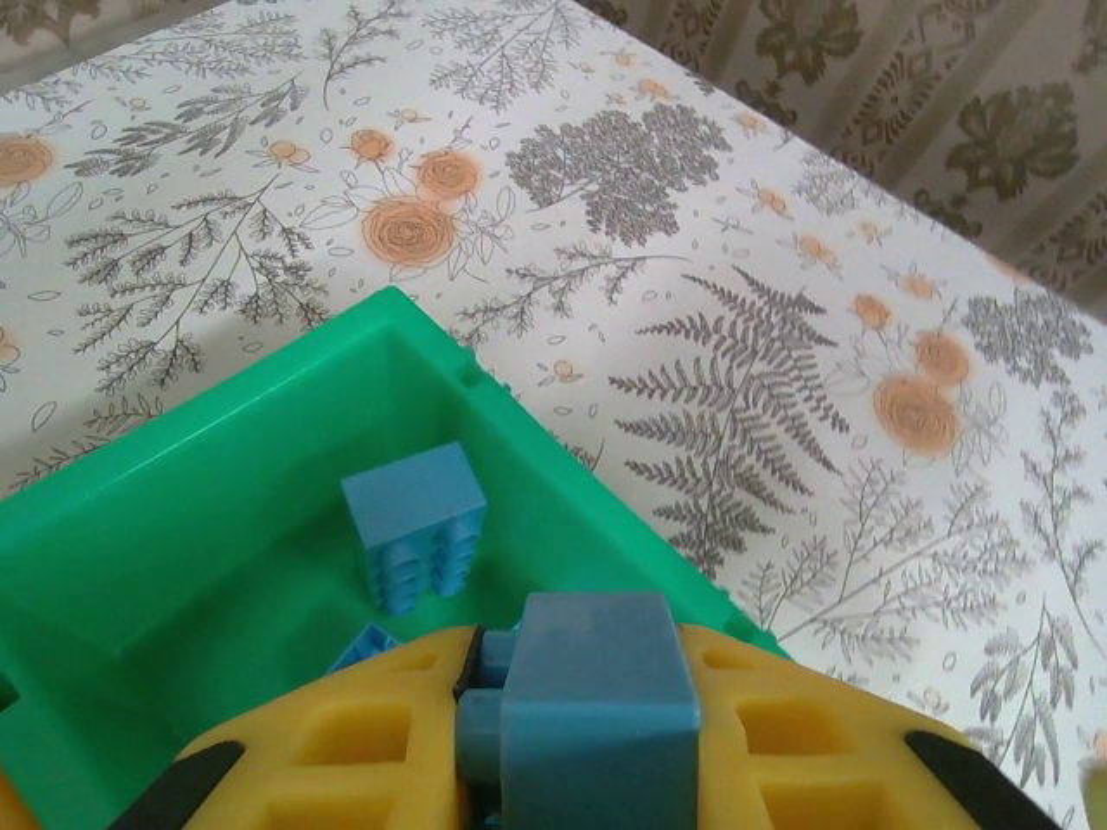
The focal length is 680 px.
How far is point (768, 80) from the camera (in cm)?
44.8
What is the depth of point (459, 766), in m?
0.065
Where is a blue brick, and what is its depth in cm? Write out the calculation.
Pixel: (588, 683)
Edges: (459, 711), (699, 711)
Apparent size = 699 - 459 = 240 px
True size ≈ 2.4 cm
Depth = focal length * true size / apparent size = 680 * 2.4 / 240 = 6.8 cm
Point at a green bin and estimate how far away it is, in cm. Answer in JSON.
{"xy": [173, 571], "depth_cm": 18.1}
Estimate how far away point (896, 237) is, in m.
0.358
